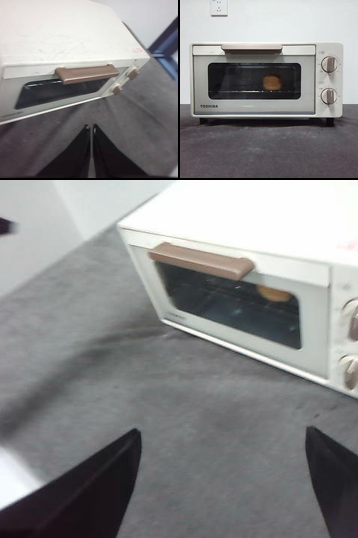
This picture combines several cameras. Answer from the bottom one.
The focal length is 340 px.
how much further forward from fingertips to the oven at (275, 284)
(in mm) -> around 249 millimeters
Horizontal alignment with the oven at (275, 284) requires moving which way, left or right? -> right
